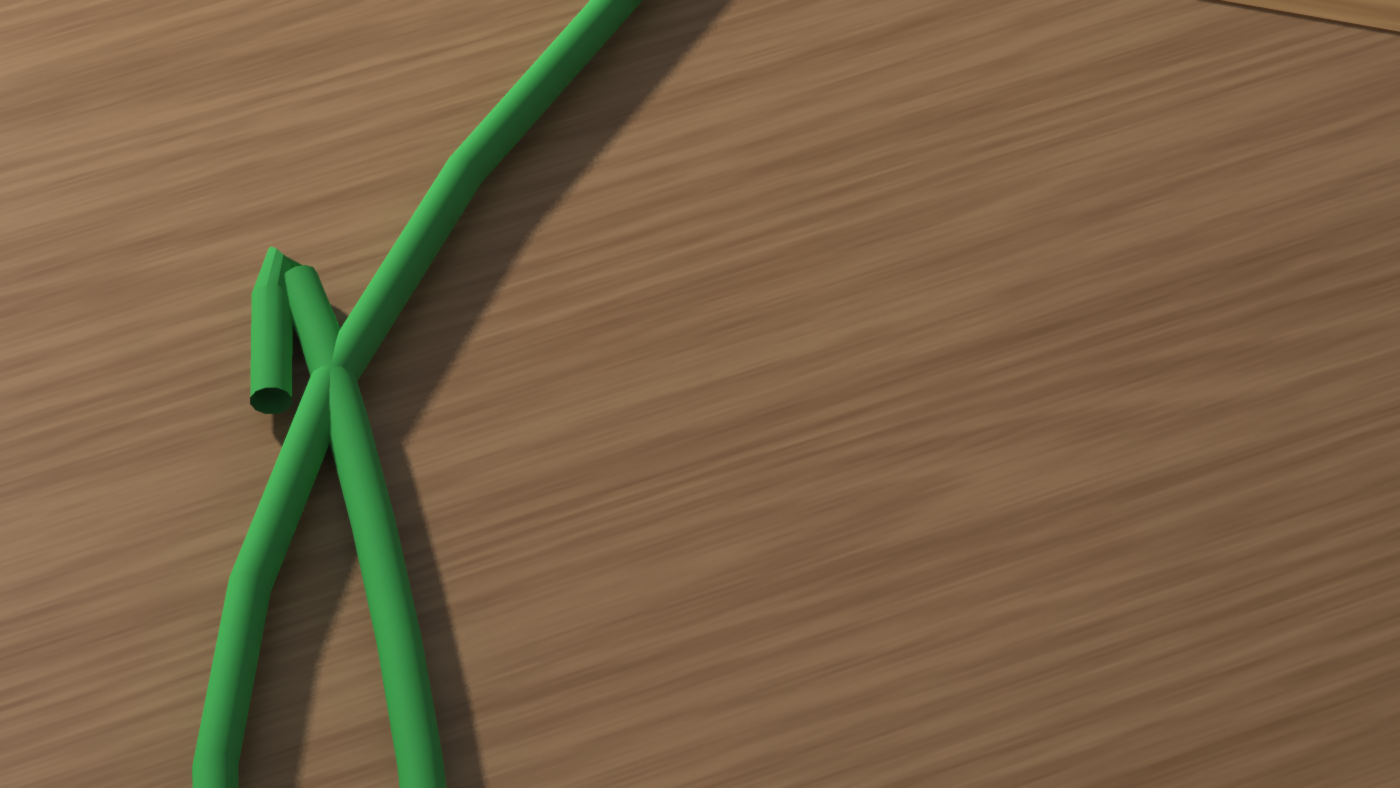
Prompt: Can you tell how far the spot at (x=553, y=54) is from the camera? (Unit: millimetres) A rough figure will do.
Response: 534

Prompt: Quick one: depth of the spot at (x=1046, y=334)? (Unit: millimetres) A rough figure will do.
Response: 504

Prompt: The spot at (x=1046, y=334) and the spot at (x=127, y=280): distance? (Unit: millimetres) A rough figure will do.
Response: 128

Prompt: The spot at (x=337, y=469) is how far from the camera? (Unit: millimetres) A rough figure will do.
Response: 490

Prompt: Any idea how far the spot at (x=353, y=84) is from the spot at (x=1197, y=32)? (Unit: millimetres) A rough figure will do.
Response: 123

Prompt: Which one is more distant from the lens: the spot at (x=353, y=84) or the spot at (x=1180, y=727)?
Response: spot at (x=353, y=84)

